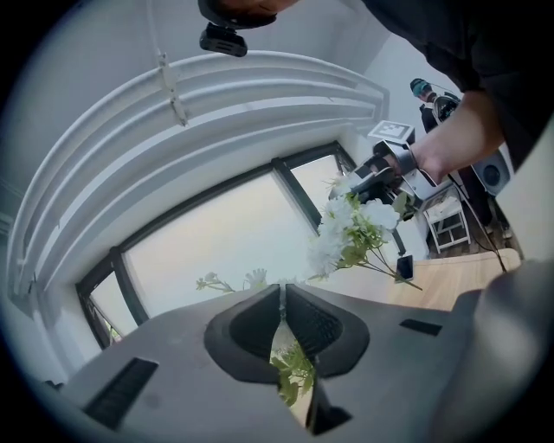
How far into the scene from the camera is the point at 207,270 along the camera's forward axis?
2.841 feet

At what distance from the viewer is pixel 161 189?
637 millimetres

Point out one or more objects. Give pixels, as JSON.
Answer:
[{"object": "green stems", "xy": [293, 368]}]

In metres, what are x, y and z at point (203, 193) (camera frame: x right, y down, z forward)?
(-0.584, -0.220, 0.926)

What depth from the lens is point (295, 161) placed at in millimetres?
1135

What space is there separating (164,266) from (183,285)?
8.47 inches

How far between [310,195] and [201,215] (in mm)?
964

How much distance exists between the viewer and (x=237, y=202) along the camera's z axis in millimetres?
1027

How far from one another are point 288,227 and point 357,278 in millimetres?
756

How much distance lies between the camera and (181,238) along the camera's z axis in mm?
876

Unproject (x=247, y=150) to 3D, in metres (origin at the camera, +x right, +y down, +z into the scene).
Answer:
(-0.213, -0.482, 0.803)

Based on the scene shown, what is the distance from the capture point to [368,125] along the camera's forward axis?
122.1 cm

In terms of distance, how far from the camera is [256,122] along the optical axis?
84.3 centimetres

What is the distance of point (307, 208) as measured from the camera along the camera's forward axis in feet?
3.481

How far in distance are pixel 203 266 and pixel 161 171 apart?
2.352 ft

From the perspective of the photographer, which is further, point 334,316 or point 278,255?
point 278,255

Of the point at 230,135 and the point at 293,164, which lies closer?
the point at 230,135

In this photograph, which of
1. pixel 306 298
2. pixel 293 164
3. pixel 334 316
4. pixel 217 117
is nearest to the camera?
pixel 334 316
